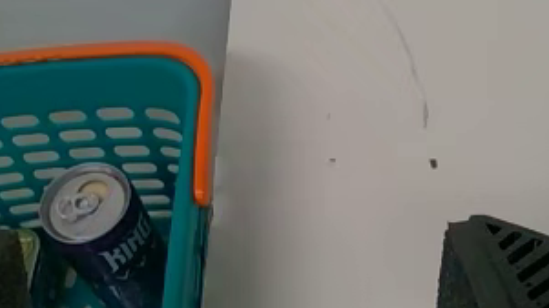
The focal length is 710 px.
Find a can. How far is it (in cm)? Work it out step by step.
Position in the image: (95, 221)
Opposite edges: (84, 276), (152, 223)
Apparent size = sqrt((152 - 84)^2 + (276 - 223)^2) = 86 px
Physical size: about 5.0 cm
Depth = focal length * physical size / apparent size = 710 * 5.0 / 86 = 41.3 cm
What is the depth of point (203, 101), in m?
0.377
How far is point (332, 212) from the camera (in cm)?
40.1
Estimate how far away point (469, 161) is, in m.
0.406
